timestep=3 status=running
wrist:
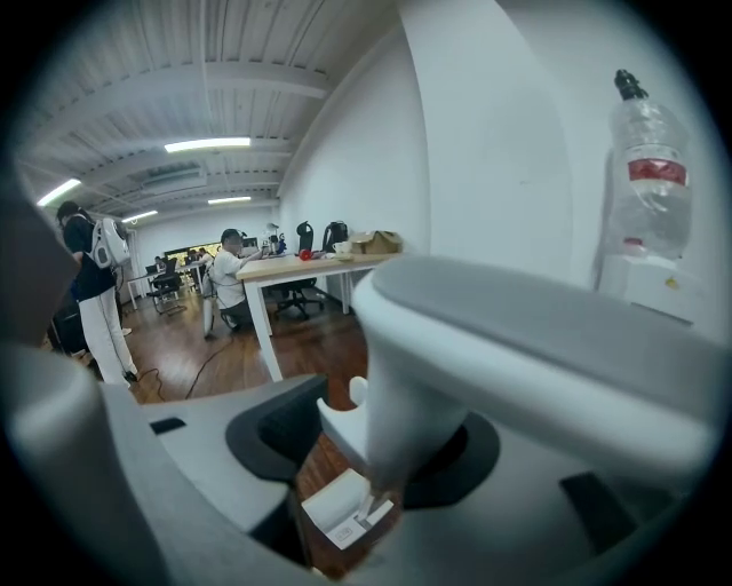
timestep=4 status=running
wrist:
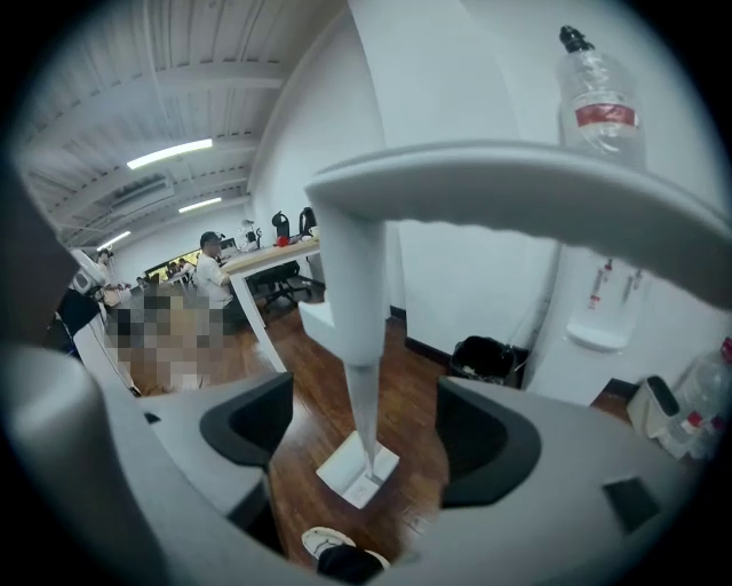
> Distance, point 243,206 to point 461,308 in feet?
18.8
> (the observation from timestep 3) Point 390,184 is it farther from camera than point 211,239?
no
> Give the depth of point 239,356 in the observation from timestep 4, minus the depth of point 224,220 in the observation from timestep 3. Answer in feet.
-8.4
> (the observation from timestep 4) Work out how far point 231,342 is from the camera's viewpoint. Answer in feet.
4.6
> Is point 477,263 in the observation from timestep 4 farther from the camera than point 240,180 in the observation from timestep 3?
no
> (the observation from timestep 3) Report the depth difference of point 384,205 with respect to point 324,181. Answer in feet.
-2.5
